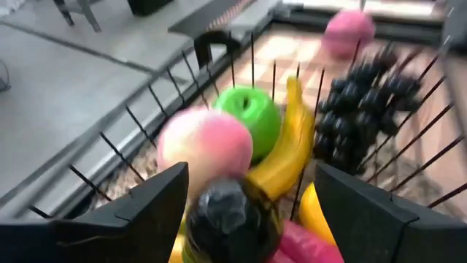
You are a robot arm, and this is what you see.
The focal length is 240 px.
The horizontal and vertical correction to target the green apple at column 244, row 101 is 0.001m to the left and 0.002m up.
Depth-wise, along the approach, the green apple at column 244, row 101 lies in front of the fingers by 0.146m.
